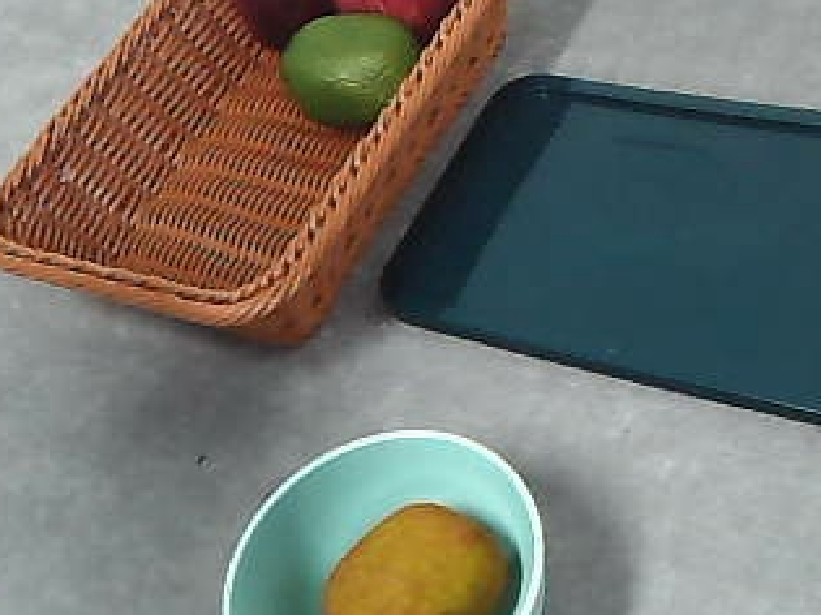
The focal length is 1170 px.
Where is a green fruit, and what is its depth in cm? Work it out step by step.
Pixel: (353, 63)
Endpoints: (307, 115), (382, 15)
Span in pixels = √((382 − 307)² + (115 − 15)²) = 125 px
Real span ≈ 6.2 cm
Distance = focal length × real span / span in pixels = 1170 × 6.2 / 125 = 58.0 cm
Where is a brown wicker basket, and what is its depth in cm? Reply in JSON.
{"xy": [183, 178], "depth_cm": 63.4}
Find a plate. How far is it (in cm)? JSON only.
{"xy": [712, 243], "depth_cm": 52.9}
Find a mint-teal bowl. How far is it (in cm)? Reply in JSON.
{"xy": [261, 608], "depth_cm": 43.4}
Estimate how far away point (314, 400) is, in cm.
54.1
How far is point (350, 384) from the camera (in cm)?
54.1
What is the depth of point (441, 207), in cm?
58.3
